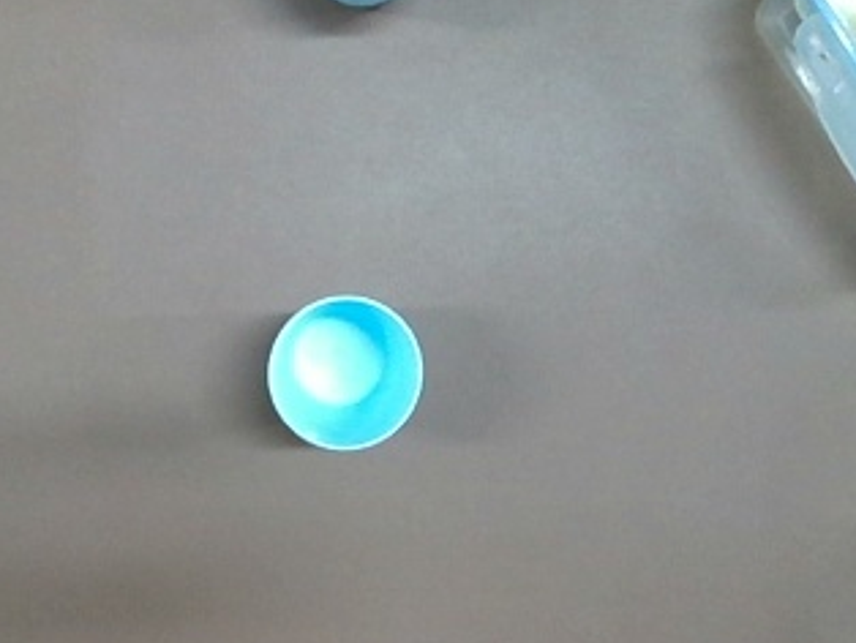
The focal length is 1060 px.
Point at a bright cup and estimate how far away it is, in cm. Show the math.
Pixel: (347, 363)
Opposite edges: (344, 298), (344, 450)
Span in the image = 450 - 298 = 152 px
Actual span ≈ 8.2 cm
Depth = focal length × actual span / span in the image = 1060 × 8.2 / 152 = 57.2 cm
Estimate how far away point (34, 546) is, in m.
0.628
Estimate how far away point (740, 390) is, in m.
0.605
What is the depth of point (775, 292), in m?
0.595
